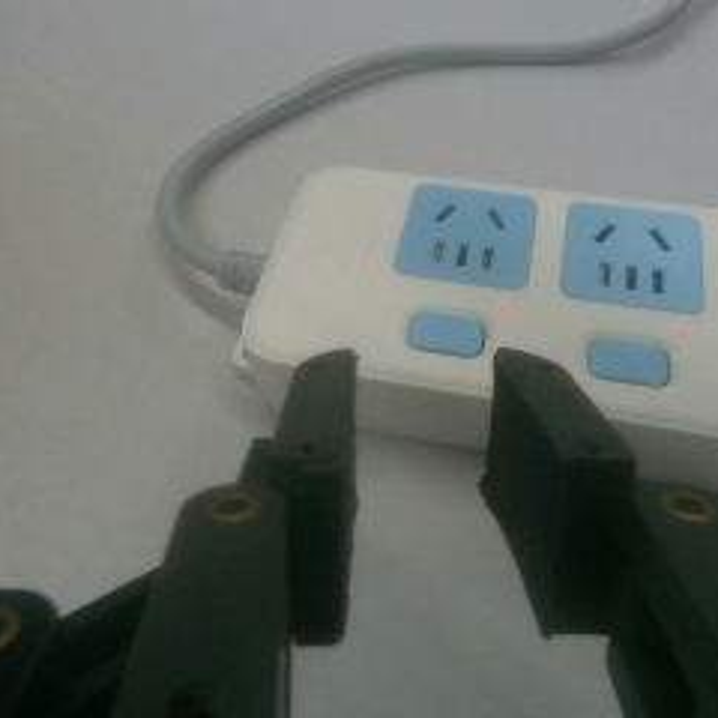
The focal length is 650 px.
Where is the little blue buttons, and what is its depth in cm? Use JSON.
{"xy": [447, 330], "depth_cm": 15.4}
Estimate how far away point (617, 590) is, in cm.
7.5
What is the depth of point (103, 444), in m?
0.177
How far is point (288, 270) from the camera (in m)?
0.169
